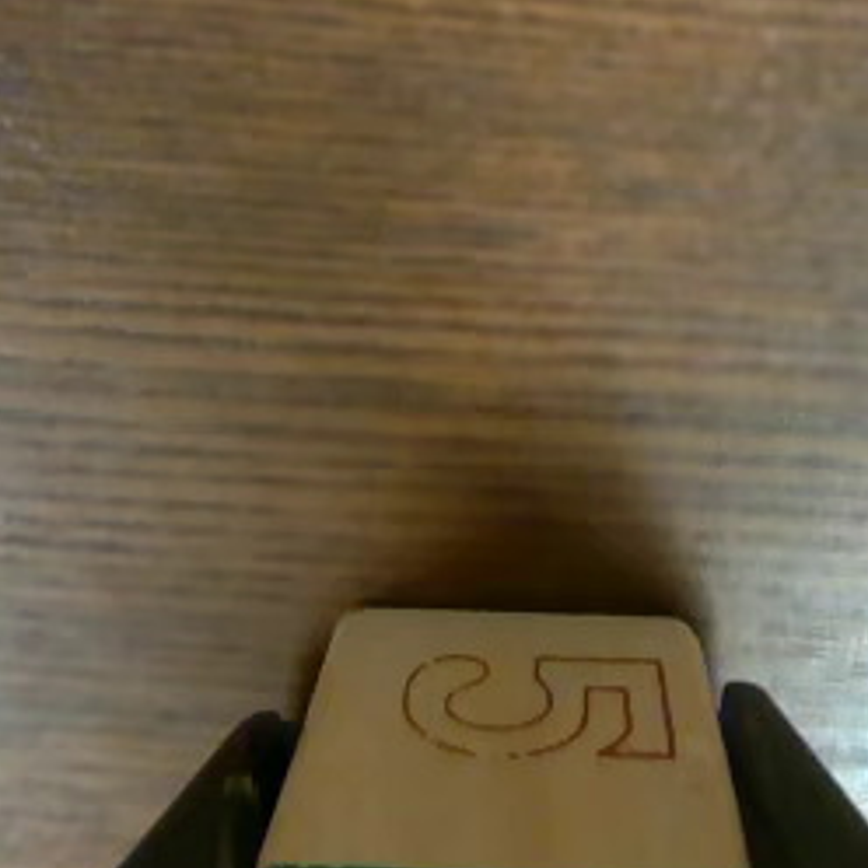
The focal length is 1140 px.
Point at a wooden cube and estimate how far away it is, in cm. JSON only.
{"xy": [502, 859], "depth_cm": 7.0}
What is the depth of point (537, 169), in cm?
8.9
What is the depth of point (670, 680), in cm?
8.6
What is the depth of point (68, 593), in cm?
9.8
